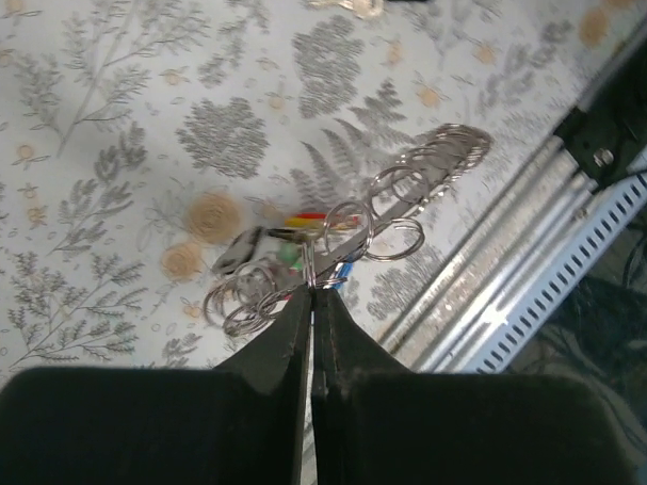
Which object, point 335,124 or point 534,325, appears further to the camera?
point 534,325

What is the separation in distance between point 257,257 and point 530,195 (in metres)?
0.250

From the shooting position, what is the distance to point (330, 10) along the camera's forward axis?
0.294 metres

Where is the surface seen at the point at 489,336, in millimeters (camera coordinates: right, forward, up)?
(161, 401, -91)

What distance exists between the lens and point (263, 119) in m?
0.301

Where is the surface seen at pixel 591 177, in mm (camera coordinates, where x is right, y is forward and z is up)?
(247, 381, 60)

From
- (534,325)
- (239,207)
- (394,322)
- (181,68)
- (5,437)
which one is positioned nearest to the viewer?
(5,437)

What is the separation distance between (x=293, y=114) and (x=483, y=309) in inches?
9.83

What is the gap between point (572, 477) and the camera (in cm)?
2.9

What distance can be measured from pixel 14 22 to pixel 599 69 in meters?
0.445

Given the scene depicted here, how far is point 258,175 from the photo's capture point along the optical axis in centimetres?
31.0

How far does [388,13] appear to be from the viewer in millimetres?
304

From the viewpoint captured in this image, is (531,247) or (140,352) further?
(531,247)

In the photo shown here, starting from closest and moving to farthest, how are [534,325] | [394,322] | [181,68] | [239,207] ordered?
1. [181,68]
2. [239,207]
3. [394,322]
4. [534,325]

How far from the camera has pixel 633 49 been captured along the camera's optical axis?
1.182 ft

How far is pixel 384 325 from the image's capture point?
1.210 feet

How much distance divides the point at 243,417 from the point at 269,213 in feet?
0.940

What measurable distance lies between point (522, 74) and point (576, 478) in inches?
15.02

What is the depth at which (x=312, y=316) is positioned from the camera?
0.113m

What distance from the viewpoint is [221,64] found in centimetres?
28.5

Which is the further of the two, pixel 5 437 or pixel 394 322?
pixel 394 322

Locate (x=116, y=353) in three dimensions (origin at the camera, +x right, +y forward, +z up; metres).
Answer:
(-0.159, 0.316, -0.085)

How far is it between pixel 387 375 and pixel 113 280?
1.028 feet
